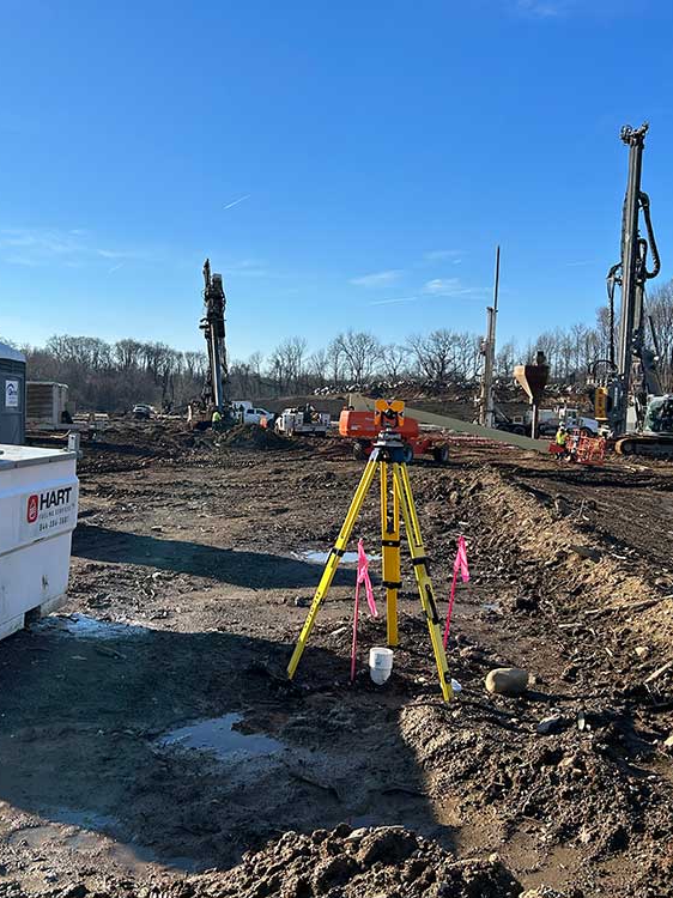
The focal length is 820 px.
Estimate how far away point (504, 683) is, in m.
5.746
